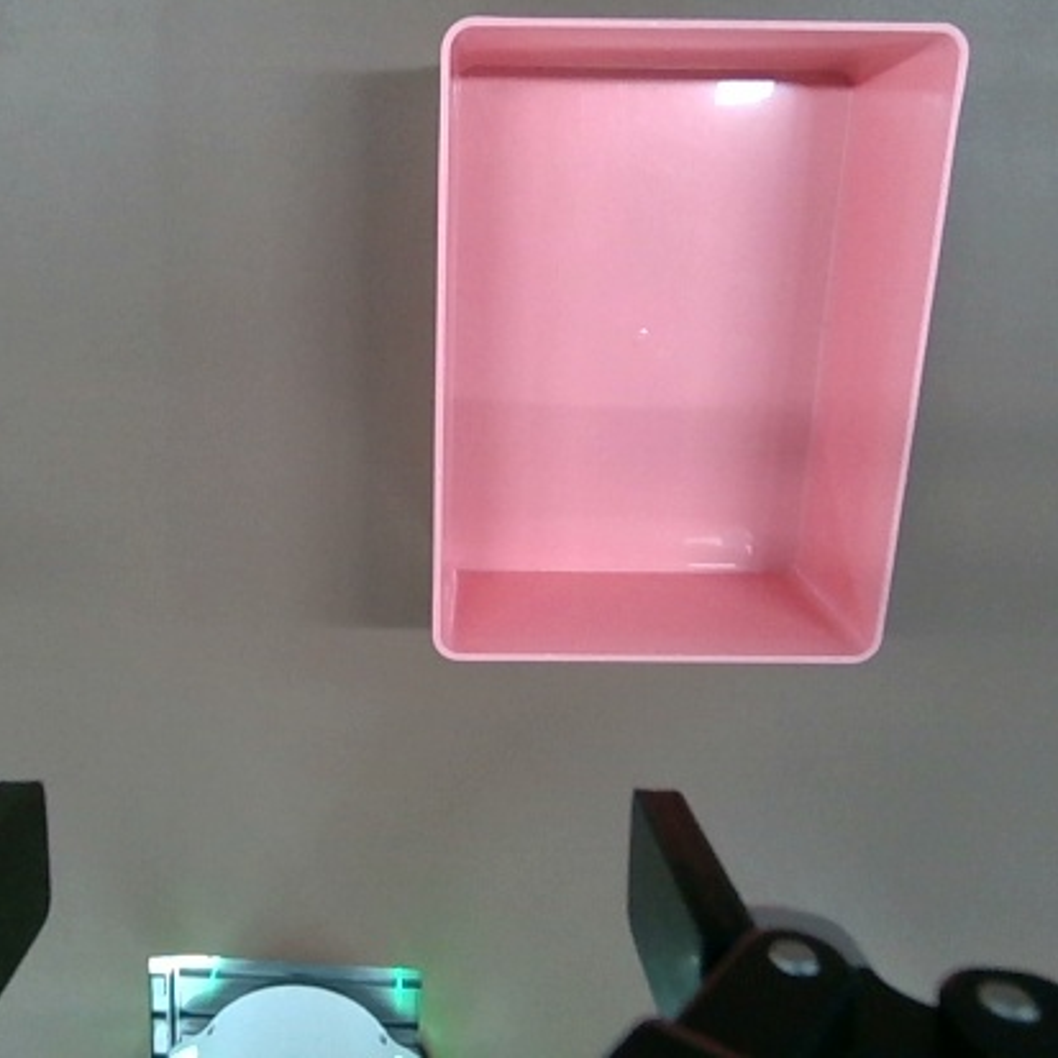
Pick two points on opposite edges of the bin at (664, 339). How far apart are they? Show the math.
True size ~ 32.1 cm
Edge pixels: (694, 658), (704, 20)
Size in pixels = sqrt((704 - 694)**2 + (658 - 20)**2) = 638 px
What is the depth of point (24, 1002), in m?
0.721
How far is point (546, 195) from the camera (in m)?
0.561
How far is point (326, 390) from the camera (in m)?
0.595
